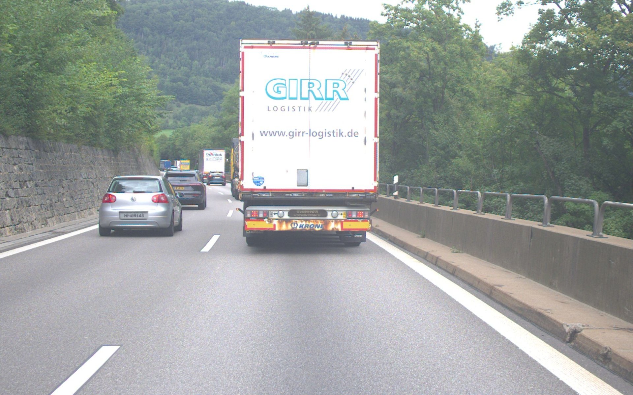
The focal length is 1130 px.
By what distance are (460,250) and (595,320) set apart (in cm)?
993

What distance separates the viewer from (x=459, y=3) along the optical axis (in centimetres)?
5426

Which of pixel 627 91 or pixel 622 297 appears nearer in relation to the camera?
pixel 622 297

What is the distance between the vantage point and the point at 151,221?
25403mm

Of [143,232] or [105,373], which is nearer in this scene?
[105,373]

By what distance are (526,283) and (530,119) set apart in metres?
23.9

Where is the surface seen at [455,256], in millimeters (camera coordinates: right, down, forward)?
(2330, 1041, 18659)

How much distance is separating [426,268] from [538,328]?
6876mm

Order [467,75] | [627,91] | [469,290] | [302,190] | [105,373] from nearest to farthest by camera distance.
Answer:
[105,373] → [469,290] → [302,190] → [627,91] → [467,75]

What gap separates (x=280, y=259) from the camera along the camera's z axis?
19.5 metres

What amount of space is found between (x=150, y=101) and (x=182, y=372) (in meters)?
48.4

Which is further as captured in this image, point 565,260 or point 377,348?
point 565,260

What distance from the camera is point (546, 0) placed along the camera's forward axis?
35115 millimetres

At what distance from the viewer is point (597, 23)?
3015 centimetres

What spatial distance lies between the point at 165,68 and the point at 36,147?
26163 millimetres

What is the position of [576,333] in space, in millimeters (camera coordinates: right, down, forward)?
(2345, 1243, 10094)

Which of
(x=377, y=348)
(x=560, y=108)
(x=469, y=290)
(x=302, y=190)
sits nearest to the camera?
(x=377, y=348)

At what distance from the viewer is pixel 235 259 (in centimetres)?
1934

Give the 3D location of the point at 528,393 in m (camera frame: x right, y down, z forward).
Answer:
(1.50, 1.39, 7.89)

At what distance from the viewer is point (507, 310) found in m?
12.4

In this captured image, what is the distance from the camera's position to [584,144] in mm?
35107

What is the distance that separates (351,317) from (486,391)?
13.0ft

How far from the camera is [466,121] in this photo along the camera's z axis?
50.9m
